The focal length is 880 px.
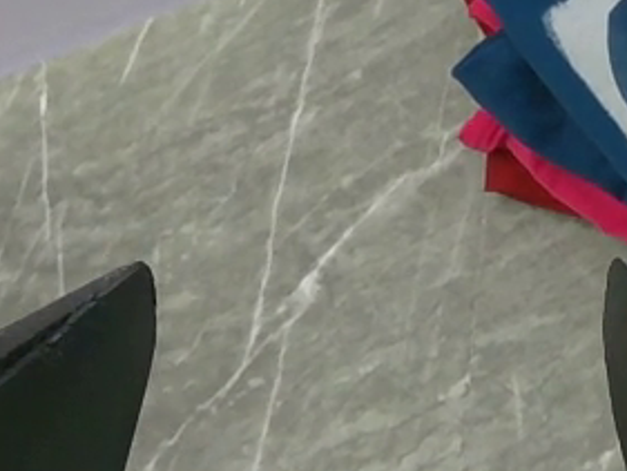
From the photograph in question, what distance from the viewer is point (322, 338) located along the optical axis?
0.443m

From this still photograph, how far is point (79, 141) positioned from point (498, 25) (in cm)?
32.1

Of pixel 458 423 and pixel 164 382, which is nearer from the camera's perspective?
pixel 458 423

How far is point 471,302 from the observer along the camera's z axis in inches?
16.43

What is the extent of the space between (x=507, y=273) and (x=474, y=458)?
0.090 m

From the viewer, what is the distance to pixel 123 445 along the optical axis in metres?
0.141

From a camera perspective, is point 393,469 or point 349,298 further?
point 349,298

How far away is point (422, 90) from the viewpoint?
0.501 m

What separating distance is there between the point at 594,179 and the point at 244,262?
0.204 meters

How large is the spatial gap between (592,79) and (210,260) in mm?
246

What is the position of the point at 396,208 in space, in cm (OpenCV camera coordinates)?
(4.4, -1.4, 46.5)

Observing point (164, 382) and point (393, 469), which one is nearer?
point (393, 469)

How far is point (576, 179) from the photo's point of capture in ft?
1.238

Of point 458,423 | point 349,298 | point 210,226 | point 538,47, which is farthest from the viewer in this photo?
point 210,226

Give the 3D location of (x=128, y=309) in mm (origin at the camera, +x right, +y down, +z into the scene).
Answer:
(-28, 11, 140)

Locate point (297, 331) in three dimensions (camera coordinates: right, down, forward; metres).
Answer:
(-0.007, 0.048, 0.452)

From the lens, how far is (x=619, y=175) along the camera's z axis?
36.0 centimetres

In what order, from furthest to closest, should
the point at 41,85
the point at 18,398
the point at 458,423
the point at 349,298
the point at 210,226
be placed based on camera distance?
the point at 41,85 → the point at 210,226 → the point at 349,298 → the point at 458,423 → the point at 18,398

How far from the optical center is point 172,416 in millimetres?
458

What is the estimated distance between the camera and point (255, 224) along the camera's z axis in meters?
0.501

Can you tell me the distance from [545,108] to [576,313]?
0.094 metres

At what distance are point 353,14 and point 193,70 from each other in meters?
0.117

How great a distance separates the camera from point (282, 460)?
0.418 meters
